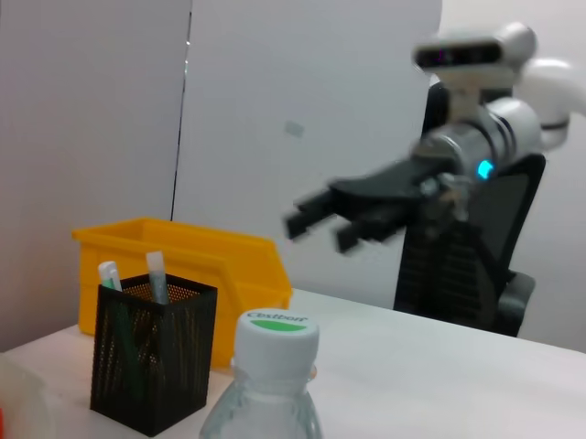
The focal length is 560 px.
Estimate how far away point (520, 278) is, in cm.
148.8
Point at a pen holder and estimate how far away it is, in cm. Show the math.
Position in the image: (151, 367)
Opposite edges: (94, 350), (210, 360)
Size in the image = √((210 - 94)² + (360 - 350)²) = 116 px
Actual size ≈ 9.7 cm
Distance = focal length · actual size / size in the image = 560 · 9.7 / 116 = 46.8 cm
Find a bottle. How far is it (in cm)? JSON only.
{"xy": [270, 385], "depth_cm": 19.8}
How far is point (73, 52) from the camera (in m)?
0.69
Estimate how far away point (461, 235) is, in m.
1.74
